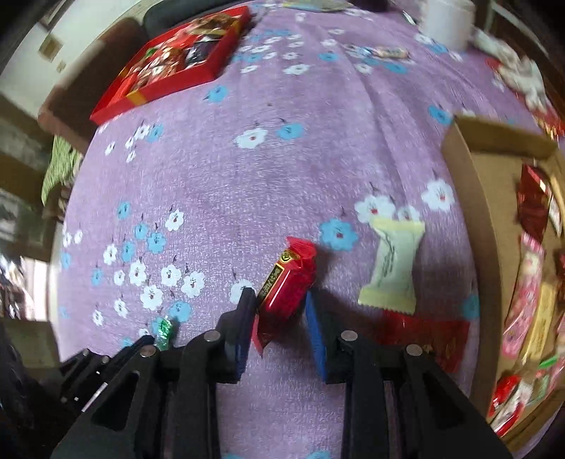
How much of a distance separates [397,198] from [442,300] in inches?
2.90

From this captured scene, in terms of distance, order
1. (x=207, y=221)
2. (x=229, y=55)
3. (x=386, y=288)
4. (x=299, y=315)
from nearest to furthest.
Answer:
(x=386, y=288) < (x=299, y=315) < (x=207, y=221) < (x=229, y=55)

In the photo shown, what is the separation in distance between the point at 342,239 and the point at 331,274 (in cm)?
2.3

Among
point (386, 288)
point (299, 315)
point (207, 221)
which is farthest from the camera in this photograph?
point (207, 221)

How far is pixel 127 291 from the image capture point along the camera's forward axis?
15.9cm

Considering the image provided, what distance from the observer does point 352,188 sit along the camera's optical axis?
138 mm

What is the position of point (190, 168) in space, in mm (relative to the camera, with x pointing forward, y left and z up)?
(172, 80, 61)

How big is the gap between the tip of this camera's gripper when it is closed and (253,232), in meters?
0.047

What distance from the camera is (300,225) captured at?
0.140 meters

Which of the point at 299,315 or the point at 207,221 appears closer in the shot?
the point at 299,315

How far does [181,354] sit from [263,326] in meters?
0.055

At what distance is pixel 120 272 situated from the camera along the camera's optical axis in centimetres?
16.6

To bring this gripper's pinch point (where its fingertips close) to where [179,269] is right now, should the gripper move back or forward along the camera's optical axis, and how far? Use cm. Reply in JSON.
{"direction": "forward", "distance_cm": 2.3}

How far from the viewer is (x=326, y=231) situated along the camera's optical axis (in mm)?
136

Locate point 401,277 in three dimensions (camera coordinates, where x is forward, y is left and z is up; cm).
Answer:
(10.2, -6.5, -2.2)

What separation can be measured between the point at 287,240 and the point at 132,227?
0.155 meters

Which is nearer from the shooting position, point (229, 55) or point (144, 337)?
point (144, 337)

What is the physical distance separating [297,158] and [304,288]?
0.093 meters

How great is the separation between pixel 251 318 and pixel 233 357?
0.098 feet

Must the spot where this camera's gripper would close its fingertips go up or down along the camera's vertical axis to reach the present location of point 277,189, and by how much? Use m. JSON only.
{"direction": "up", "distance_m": 0.070}

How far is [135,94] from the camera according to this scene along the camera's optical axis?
8.01 inches

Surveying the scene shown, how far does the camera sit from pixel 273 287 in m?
0.114

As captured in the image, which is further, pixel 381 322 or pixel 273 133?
pixel 273 133

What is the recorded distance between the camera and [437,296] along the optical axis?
107 millimetres

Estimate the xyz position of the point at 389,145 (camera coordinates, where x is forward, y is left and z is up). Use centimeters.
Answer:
(13.5, -7.9, 6.7)

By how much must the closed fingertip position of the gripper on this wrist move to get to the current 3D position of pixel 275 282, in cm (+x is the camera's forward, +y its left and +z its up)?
(-1.5, 0.4, 1.2)

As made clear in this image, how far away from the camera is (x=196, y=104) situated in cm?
19.4
